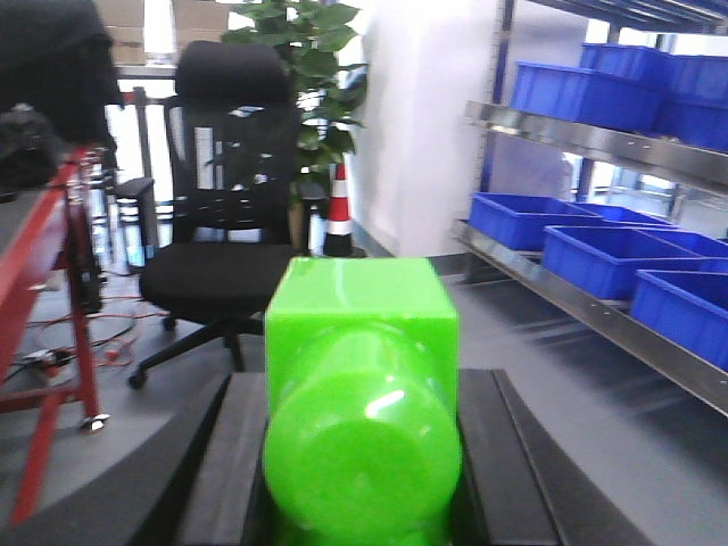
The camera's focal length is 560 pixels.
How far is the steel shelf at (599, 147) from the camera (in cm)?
173.1
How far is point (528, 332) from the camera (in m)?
2.297
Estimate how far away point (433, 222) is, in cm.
260.4
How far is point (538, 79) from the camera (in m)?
1.938
